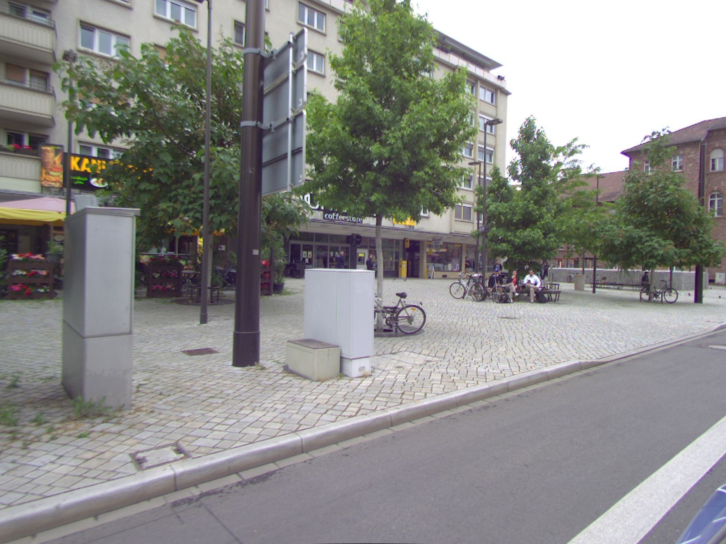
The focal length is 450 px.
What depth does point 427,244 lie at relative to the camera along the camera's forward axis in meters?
37.4

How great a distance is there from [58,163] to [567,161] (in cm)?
2568

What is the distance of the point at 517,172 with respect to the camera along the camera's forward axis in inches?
776

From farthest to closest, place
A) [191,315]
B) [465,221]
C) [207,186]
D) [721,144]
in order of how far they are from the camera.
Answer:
1. [721,144]
2. [465,221]
3. [191,315]
4. [207,186]

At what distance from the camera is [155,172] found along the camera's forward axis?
11.4 metres

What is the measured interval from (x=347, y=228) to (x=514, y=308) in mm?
16862

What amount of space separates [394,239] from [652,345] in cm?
2707

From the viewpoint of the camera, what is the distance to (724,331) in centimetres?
1126

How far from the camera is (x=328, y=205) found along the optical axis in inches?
375

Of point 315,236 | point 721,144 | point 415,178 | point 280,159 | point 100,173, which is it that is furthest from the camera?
point 721,144

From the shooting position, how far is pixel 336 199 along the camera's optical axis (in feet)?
31.7

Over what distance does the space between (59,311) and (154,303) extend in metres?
2.70

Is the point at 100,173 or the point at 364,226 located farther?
the point at 364,226

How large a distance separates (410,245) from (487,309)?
23940mm

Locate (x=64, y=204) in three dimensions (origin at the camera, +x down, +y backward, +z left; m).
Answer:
(-2.30, -15.95, 10.46)

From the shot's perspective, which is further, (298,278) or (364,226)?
(364,226)

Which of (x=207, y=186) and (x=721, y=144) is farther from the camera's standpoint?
(x=721, y=144)

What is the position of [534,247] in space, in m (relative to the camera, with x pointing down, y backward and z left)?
(-1.02, -19.43, -7.46)

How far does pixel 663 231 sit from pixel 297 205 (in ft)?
57.6

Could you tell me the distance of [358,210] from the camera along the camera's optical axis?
8942 millimetres

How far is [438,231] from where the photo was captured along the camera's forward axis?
38030 millimetres

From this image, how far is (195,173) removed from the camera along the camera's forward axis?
35.2ft

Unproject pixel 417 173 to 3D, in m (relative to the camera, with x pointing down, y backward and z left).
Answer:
(-1.79, -8.51, -1.04)
